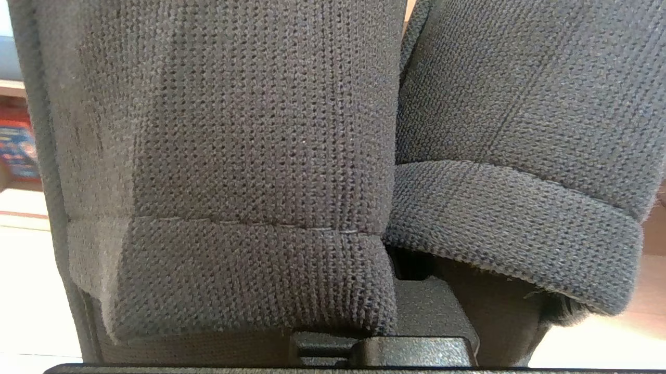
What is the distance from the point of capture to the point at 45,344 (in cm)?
68.4

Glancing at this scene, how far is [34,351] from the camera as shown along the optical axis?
0.673 m

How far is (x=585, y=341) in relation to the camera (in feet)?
2.485

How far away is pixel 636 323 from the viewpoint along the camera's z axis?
799mm

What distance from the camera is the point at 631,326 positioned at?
0.791m

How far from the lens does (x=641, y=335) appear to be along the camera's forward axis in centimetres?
77.6

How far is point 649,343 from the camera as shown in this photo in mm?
764

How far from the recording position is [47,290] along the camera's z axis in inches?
30.22
